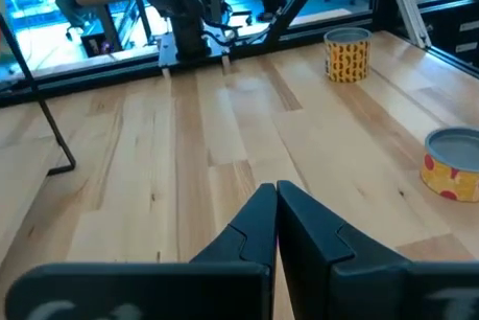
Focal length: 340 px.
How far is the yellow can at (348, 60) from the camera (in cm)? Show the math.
Physical size ~ 8.2 cm
Opposite edges: (348, 27), (348, 82)
Apparent size = 82 - 27 = 55 px
Distance = focal length * physical size / apparent size = 340 * 8.2 / 55 = 50.7 cm
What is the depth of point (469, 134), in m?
0.304
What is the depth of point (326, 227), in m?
0.073
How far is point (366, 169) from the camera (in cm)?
32.6
